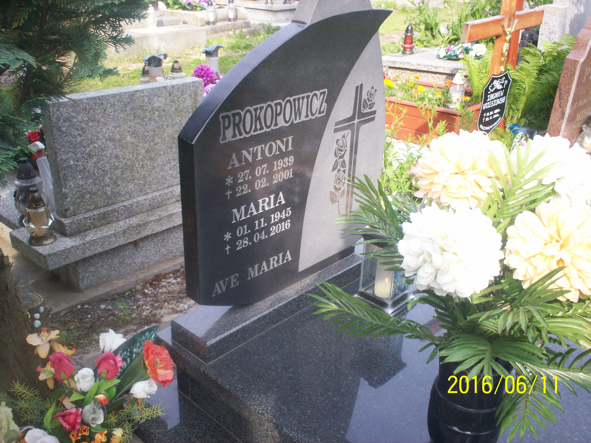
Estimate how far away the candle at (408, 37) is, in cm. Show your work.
Edges: (411, 24), (406, 54)
Actual span ≈ 28.2 cm
Apparent span = √((411 − 406)² + (54 − 24)²) = 30 px
Focal length ≈ 610 px
Depth = focal length × actual span ÷ apparent span = 610 × 28.2 ÷ 30 = 573.4 cm
